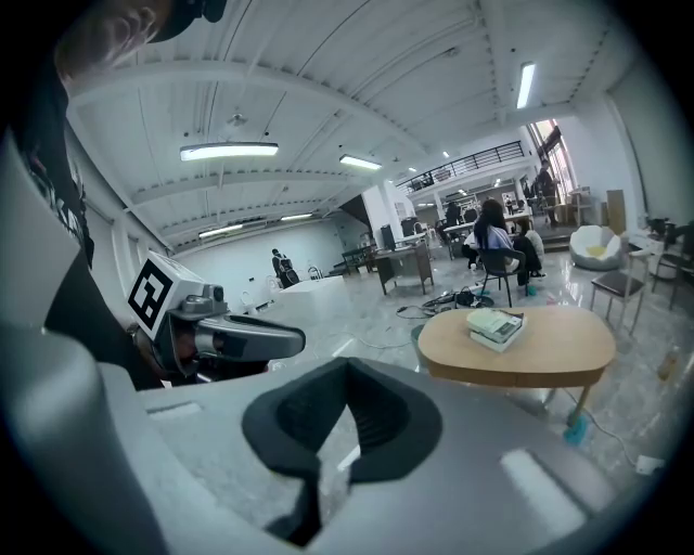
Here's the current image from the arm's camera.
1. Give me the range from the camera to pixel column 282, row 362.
1.78m
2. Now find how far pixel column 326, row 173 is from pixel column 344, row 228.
2.23m
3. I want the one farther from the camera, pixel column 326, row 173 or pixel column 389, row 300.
pixel column 326, row 173
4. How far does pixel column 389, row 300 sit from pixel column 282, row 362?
1.83m
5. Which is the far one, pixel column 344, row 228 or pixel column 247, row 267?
pixel column 344, row 228
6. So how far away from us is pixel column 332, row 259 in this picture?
5.53m
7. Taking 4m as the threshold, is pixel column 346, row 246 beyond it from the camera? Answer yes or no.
yes
